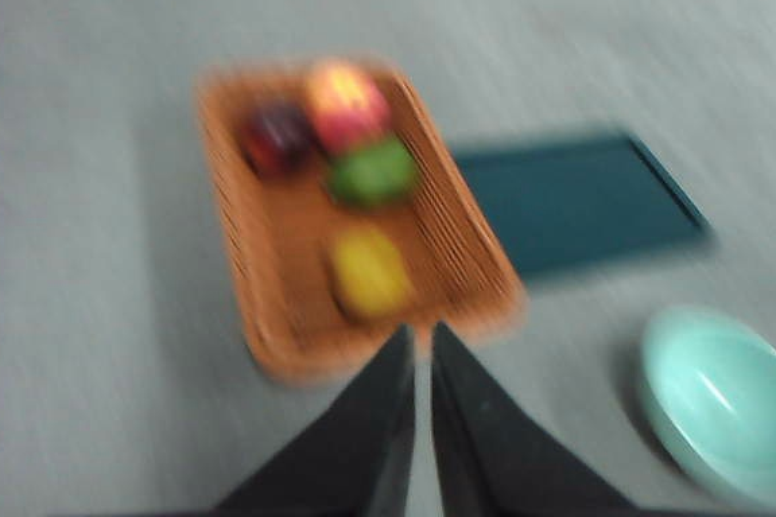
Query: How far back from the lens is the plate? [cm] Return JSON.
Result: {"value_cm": 60.6}
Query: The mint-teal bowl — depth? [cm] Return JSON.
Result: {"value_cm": 46.8}
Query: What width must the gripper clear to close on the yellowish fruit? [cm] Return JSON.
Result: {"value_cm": 5.2}
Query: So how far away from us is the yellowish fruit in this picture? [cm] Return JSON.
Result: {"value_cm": 43.8}
